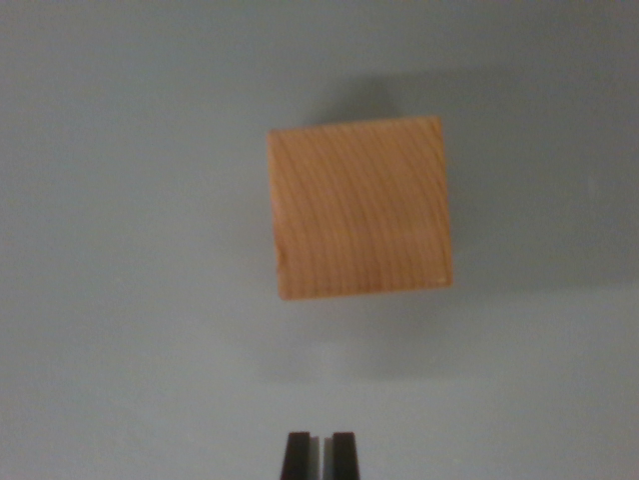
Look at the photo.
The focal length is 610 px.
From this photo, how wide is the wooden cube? It's about 4.4 cm across.
